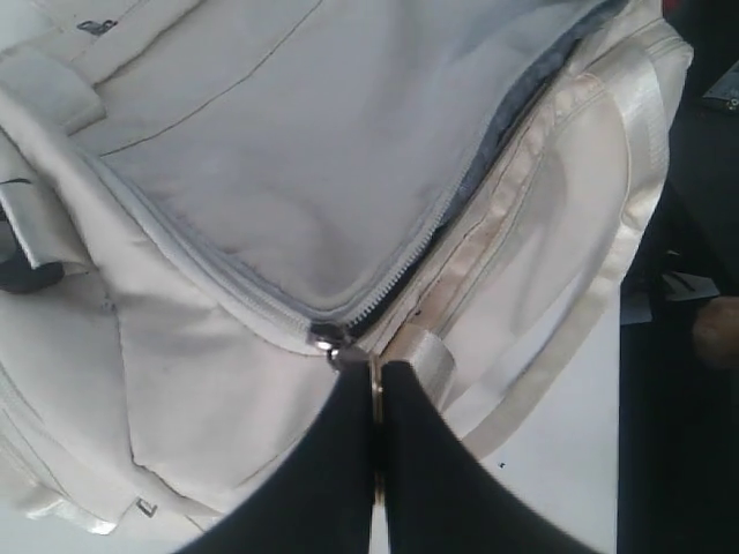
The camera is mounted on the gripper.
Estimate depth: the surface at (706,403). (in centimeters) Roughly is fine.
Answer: about 41 cm
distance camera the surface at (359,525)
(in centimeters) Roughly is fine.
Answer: about 6 cm
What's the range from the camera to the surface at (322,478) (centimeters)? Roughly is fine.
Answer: about 7 cm
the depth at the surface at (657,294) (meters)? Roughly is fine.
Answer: about 0.61 m
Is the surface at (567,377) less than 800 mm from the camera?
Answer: yes
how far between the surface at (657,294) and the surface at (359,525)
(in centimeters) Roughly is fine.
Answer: about 63 cm
